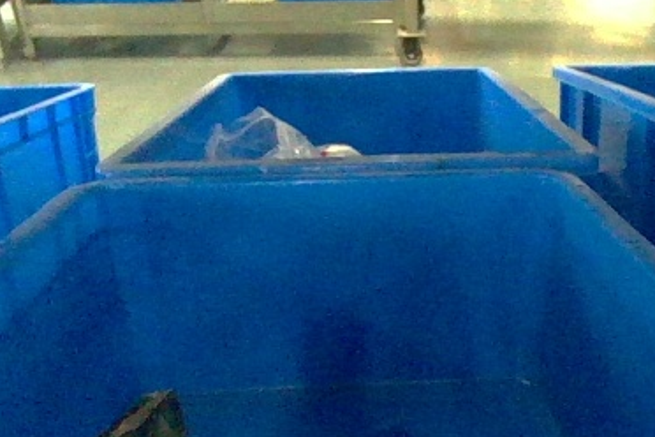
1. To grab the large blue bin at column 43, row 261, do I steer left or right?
left
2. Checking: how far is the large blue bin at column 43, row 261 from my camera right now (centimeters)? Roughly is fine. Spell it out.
thirty-seven centimetres
